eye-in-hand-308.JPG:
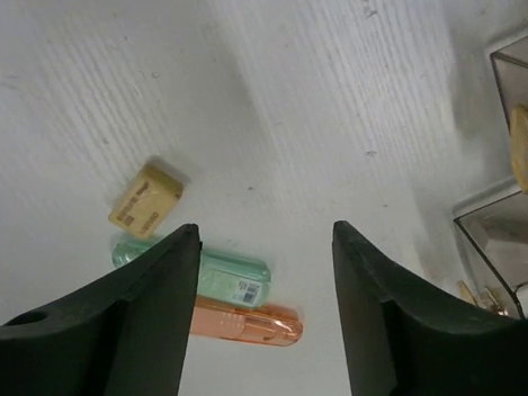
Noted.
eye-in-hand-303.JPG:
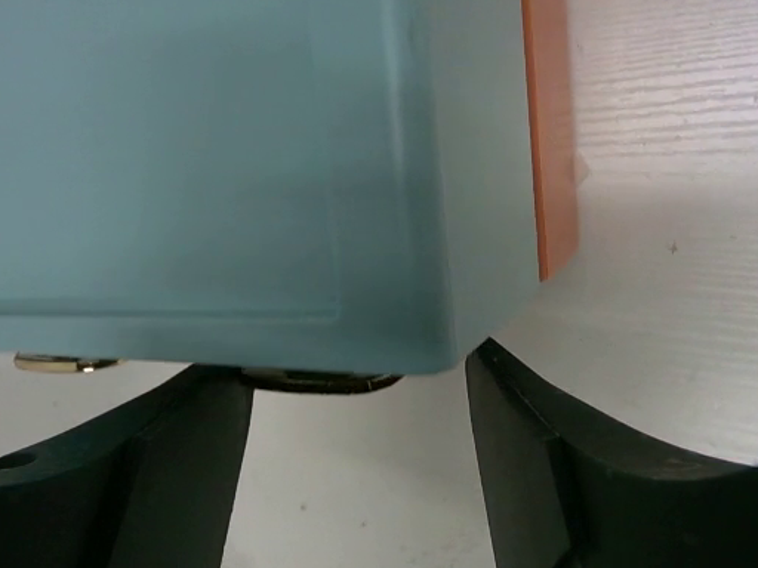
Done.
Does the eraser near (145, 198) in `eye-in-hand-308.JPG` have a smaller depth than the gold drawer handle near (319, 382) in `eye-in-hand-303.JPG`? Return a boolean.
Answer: False
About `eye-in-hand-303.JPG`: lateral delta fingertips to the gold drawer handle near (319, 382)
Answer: Left 7 mm.
